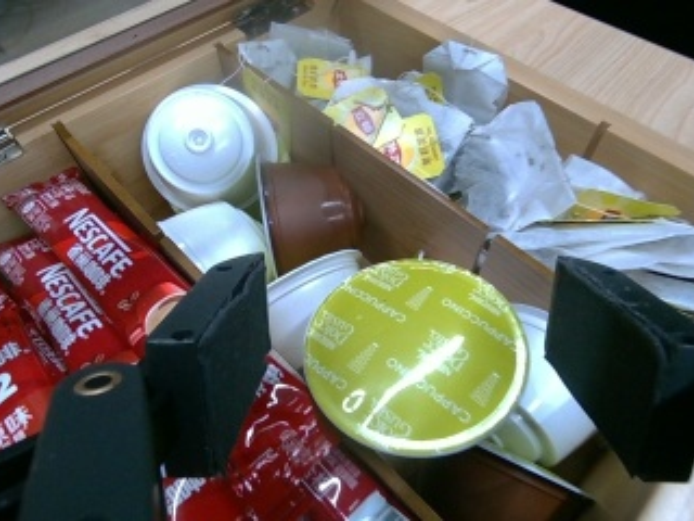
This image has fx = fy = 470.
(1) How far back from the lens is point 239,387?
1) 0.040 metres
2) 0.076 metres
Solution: 2) 0.076 metres
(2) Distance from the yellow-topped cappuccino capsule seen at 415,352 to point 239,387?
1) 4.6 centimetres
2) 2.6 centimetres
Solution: 1) 4.6 centimetres
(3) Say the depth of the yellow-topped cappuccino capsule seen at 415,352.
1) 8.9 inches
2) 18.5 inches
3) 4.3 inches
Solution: 3) 4.3 inches
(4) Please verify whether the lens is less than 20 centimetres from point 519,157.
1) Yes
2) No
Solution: 1) Yes
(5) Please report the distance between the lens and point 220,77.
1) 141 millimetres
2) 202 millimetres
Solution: 2) 202 millimetres
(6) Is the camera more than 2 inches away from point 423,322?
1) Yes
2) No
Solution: 1) Yes
